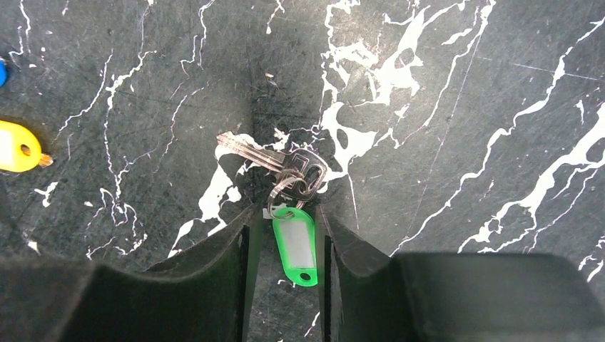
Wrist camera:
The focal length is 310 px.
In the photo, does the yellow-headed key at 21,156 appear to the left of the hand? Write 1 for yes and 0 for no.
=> 1
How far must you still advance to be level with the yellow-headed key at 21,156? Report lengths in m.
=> Around 0.014 m to go.
